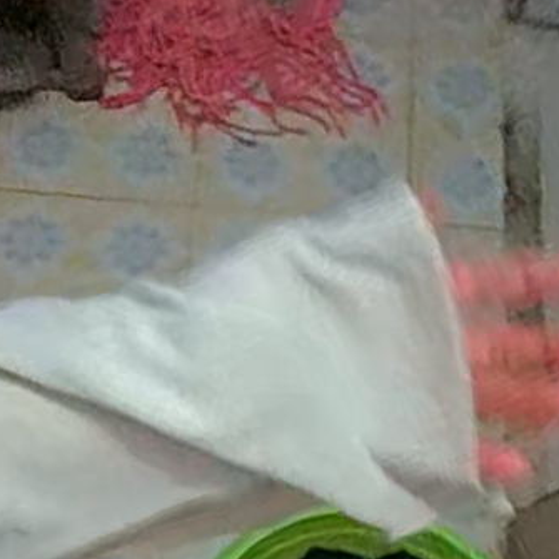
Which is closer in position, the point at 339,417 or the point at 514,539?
the point at 339,417

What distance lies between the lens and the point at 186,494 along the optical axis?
0.384m

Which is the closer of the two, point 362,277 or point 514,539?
point 362,277

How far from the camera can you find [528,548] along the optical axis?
121.8 cm

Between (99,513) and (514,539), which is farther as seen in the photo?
(514,539)

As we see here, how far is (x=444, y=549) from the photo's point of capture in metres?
1.237

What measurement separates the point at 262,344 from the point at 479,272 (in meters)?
0.087

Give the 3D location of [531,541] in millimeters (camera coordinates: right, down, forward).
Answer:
(281, 296, 1217)

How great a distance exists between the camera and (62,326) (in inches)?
14.83

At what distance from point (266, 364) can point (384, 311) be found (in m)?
0.043

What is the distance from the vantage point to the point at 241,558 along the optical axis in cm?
124.9

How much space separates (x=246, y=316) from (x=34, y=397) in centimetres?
8.3

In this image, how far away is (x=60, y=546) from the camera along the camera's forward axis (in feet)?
1.309

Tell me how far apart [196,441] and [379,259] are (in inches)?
3.45

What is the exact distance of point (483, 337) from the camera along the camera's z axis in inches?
15.27

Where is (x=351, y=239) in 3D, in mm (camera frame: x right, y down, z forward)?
(24, -13, 362)

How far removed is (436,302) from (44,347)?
0.455 ft

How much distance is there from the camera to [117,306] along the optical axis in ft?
1.240

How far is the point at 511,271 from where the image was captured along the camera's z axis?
39.0 cm

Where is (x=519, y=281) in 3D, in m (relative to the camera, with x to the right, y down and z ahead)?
(0.086, 0.001, 0.391)
